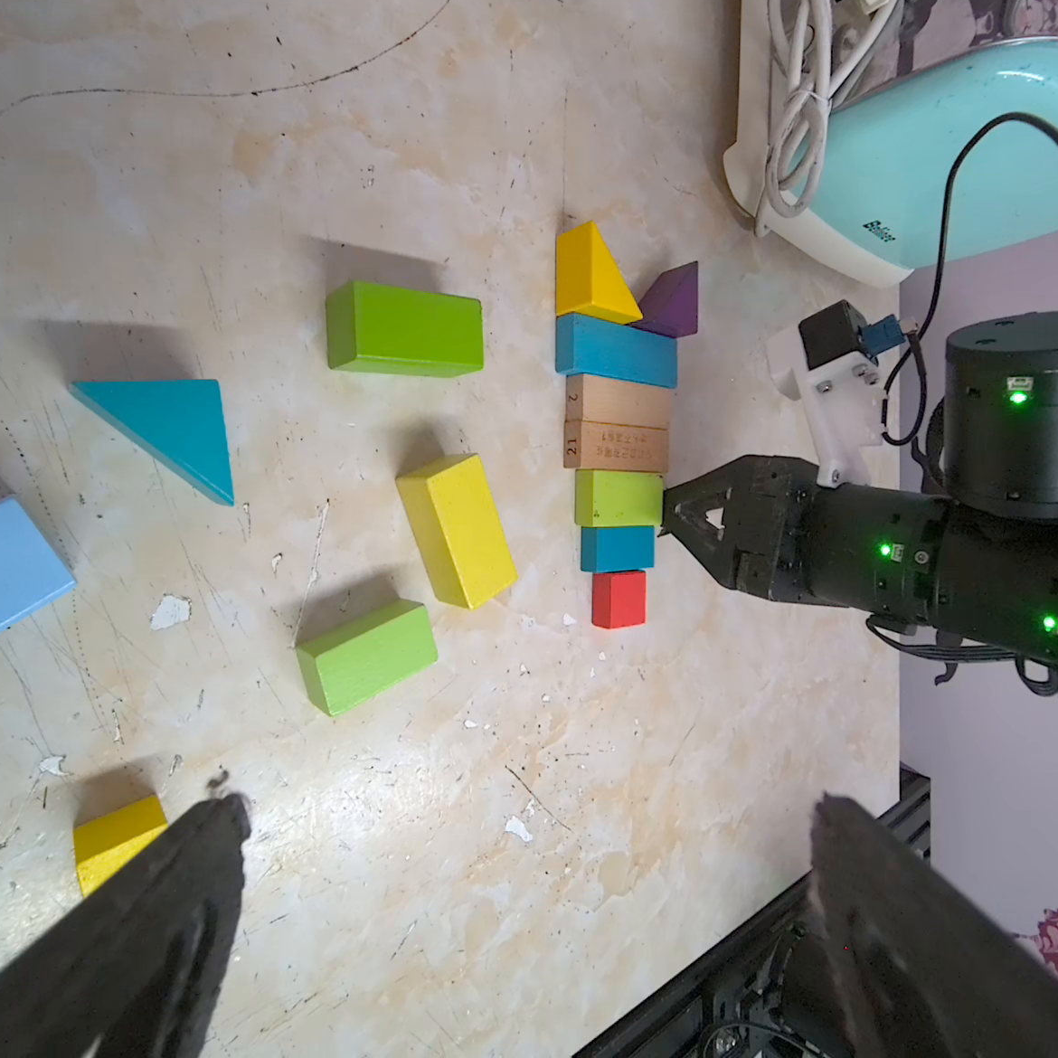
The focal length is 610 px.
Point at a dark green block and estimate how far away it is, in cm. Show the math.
Position in the image: (404, 332)
Edges: (328, 324), (482, 334)
Size in pixels = √((482 - 328)² + (334 - 324)²) = 154 px
Physical size ≈ 6.5 cm
Depth = focal length · physical size / size in pixels = 610 · 6.5 / 154 = 25.7 cm
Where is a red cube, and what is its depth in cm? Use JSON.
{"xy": [621, 589], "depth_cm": 35.0}
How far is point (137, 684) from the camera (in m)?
0.22
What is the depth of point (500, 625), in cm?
31.5
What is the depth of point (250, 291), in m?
0.24
